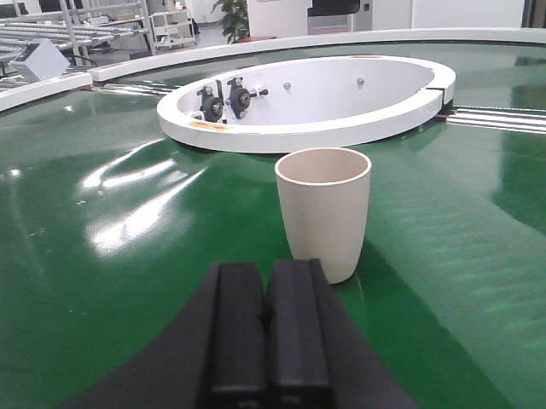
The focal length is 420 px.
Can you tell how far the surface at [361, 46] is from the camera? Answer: ~150.6 cm
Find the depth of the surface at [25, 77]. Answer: ~161.1 cm
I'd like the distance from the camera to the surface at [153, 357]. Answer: ~8.0 cm
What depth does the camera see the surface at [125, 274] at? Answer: ~40.1 cm
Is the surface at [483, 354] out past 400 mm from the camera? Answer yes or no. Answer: no
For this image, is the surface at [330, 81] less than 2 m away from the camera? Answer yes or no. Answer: yes
